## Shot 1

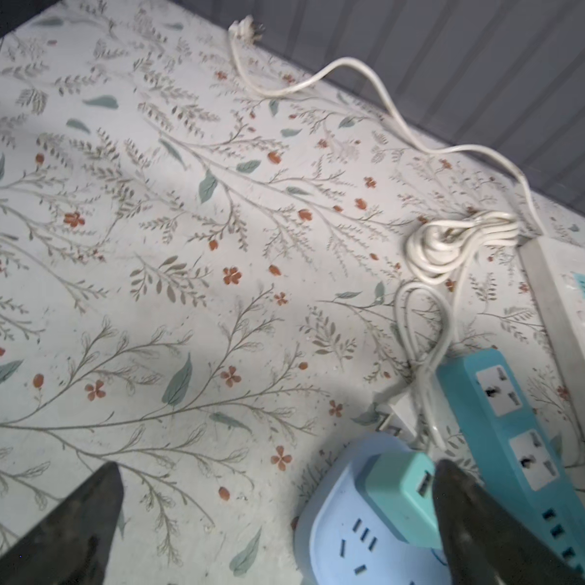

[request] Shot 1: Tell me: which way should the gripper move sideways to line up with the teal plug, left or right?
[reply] right
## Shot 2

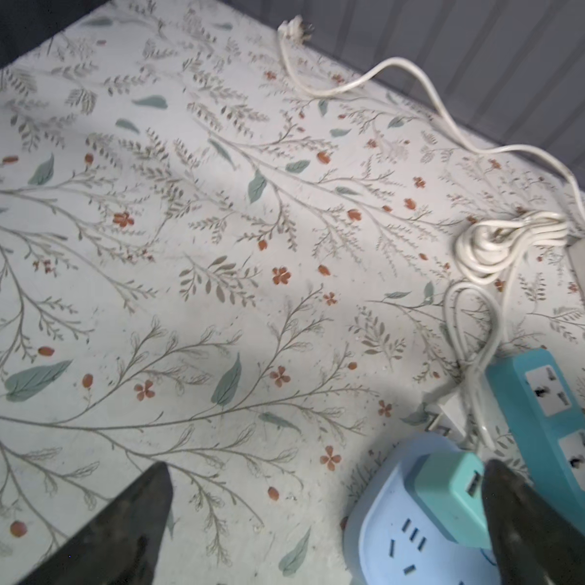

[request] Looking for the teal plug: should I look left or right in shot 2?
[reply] right
